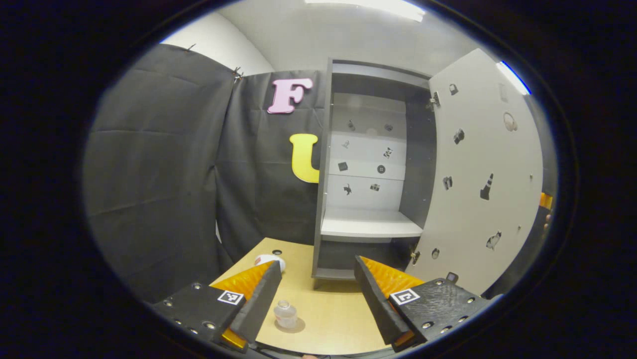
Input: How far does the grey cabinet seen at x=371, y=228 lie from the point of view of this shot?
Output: 49.8 cm.
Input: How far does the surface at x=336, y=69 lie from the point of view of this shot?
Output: 41.2 cm.
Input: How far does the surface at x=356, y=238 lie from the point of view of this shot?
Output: 71.8 cm.
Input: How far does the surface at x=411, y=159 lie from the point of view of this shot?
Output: 61.1 cm.
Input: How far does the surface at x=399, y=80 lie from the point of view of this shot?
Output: 38.2 cm.
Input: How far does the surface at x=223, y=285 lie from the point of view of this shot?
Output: 7.9 cm.
